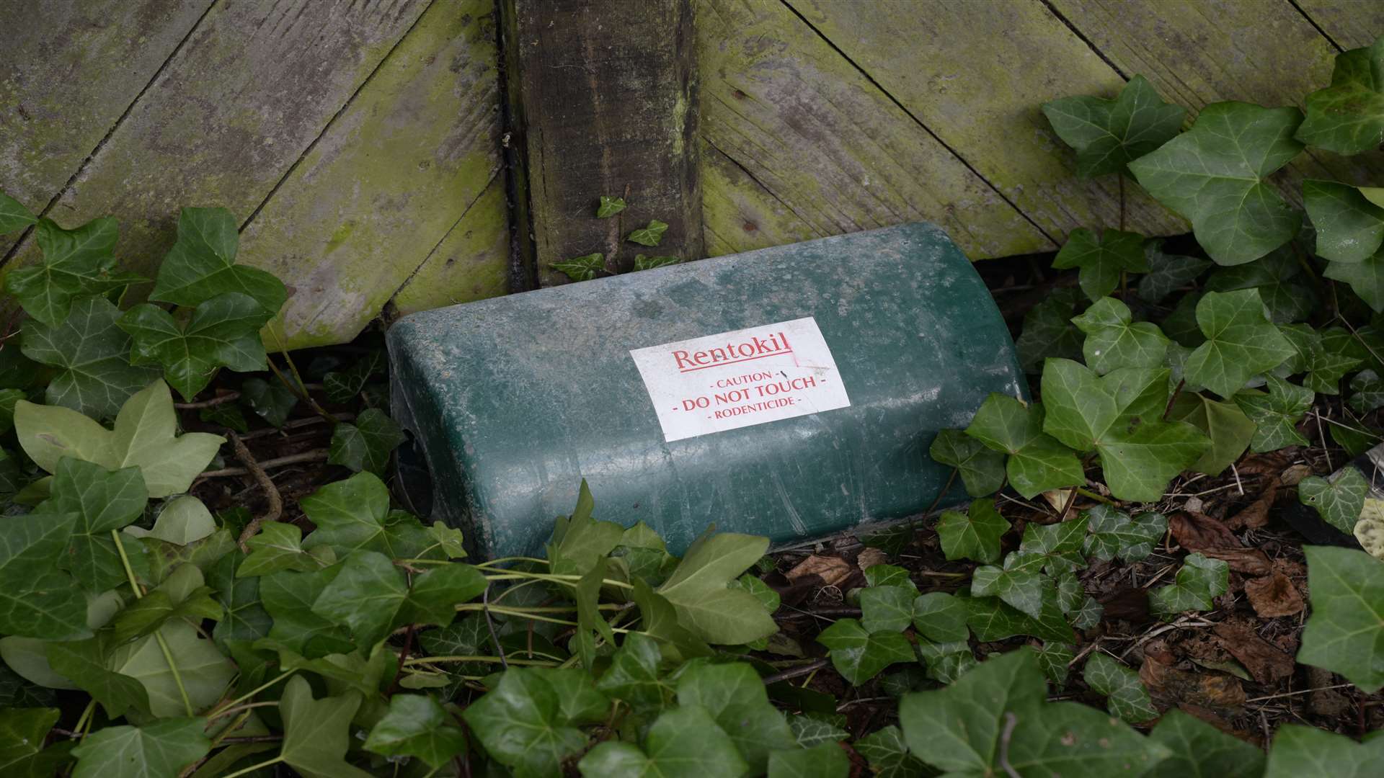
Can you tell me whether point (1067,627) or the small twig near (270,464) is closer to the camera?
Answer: point (1067,627)
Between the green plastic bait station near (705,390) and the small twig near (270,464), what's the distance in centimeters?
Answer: 25.8
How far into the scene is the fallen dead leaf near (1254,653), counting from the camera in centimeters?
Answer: 74.3
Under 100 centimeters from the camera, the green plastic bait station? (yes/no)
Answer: yes
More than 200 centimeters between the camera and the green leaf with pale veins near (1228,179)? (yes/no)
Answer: no
